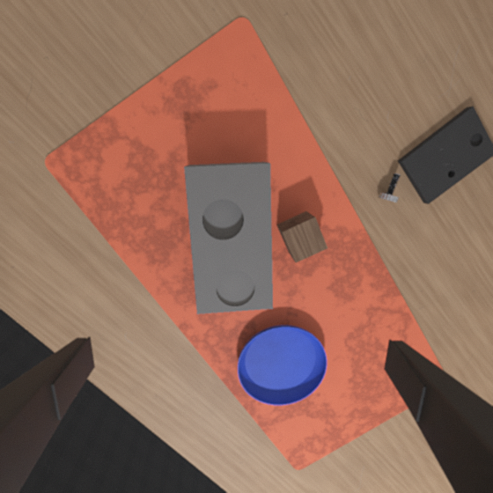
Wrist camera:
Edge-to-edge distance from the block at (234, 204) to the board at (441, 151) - 0.140m
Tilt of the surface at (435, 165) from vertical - 90 deg
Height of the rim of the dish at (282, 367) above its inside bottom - 0.014m
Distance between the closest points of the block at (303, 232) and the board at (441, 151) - 0.107m
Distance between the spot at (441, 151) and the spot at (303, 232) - 0.166m
